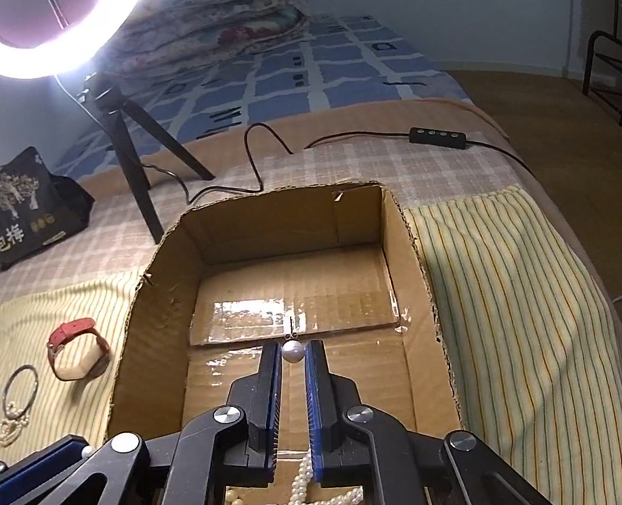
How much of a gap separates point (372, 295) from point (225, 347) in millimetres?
113

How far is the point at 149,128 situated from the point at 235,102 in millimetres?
332

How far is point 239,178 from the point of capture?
38.3 centimetres

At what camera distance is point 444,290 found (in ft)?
0.754

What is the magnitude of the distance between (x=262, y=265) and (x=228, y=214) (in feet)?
0.170

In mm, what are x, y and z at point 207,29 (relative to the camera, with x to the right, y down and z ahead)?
(-310, -698, 828)

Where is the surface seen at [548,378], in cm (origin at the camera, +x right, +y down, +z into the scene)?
(15.9, 8.1, 16.7)

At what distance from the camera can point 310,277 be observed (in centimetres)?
25.5

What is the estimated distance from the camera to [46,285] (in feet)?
1.085

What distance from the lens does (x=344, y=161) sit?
1.196 ft

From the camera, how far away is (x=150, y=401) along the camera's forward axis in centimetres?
17.7

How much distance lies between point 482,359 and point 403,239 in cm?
9.6

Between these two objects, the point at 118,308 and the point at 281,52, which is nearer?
the point at 118,308

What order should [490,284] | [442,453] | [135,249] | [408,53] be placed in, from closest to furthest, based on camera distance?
[442,453] → [490,284] → [135,249] → [408,53]

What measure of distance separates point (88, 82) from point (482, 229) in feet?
1.342

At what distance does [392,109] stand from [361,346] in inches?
14.15

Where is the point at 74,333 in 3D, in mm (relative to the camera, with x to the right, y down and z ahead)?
(-189, 64, 212)

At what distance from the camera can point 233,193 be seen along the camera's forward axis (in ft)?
1.199

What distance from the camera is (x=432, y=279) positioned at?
0.238 meters

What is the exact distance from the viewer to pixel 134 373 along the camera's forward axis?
17.3cm

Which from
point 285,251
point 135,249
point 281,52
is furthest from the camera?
point 281,52

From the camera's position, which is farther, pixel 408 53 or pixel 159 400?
pixel 408 53
